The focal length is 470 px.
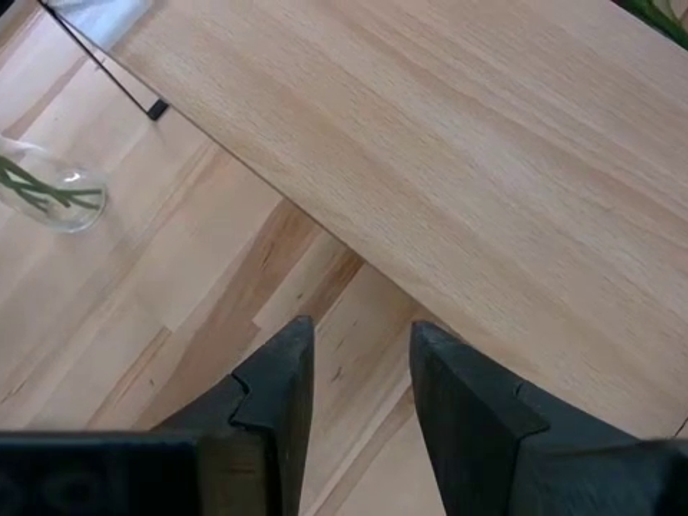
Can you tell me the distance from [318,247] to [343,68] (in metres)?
0.164

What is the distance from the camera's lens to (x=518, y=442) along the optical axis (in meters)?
0.062

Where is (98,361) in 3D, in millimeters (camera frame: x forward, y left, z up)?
(372, 203, -86)

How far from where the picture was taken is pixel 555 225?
0.241m

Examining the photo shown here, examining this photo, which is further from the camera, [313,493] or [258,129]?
[313,493]

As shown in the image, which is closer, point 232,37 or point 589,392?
point 589,392

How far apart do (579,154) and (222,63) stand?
0.197 meters

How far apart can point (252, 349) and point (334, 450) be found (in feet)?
0.338

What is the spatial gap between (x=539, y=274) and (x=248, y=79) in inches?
7.28

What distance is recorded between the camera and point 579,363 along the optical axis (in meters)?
0.231

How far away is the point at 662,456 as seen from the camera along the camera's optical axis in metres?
0.040

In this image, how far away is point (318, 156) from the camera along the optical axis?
247 mm

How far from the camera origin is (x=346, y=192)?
0.244m

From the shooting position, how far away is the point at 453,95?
251mm

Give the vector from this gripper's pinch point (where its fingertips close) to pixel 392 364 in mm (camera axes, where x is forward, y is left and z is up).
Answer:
(264, -32, -66)

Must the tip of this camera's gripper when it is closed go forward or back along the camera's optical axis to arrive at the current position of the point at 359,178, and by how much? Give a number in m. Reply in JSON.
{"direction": "forward", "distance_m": 0.135}

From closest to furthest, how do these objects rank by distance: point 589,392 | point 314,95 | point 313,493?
1. point 589,392
2. point 314,95
3. point 313,493

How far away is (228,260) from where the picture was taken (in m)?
0.385

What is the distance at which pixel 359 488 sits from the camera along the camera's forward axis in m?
0.360

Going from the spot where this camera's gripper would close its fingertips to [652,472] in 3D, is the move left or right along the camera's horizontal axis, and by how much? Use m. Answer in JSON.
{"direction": "right", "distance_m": 0.021}

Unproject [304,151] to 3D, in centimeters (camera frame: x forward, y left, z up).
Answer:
(24.7, 2.1, 5.7)

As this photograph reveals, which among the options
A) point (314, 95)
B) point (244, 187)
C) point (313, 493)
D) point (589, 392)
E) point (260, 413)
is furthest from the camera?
point (244, 187)

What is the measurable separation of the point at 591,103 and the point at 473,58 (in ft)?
0.218

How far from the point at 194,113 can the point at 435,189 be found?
0.447 ft

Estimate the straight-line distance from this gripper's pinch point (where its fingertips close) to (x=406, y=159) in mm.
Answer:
157

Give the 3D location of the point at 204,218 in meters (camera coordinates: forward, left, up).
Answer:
(0.390, 0.119, 0.033)
